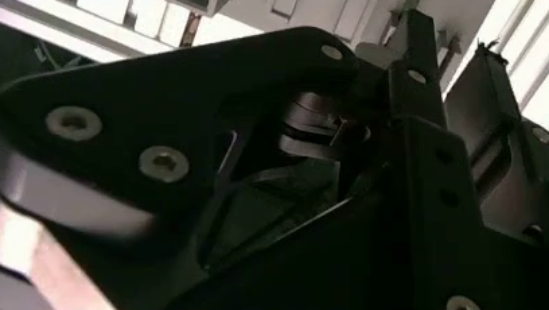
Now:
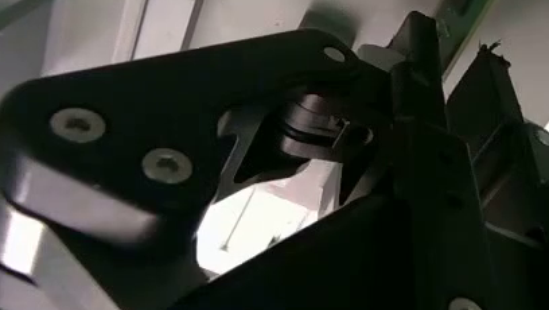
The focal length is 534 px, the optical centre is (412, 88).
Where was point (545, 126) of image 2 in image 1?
[486, 16]
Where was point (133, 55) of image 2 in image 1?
out of view
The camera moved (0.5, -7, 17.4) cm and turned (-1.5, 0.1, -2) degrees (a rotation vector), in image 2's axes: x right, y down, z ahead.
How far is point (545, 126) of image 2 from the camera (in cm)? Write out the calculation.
In image 1: (486, 16)
Lens distortion: small
Corrected for the turn = (486, 16) rotated by (1.5, -0.1, 2) degrees = (488, 4)
Parallax in y = 4 - 126 = -122 px
Pixels from centre = 4 - 88 = -84 px
Depth = (focal length × move down - pixels from centre × move ahead) / parallax = (534 × (-7) - (-84) × 17.4) / (-122) = (-3738 - (-1461.6)) / (-122) = -2276.4 / (-122) = 18.7 cm
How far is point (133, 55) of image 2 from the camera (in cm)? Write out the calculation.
In image 1: out of view, so can't triangulate
Estimated depth ≈ 16.2 cm
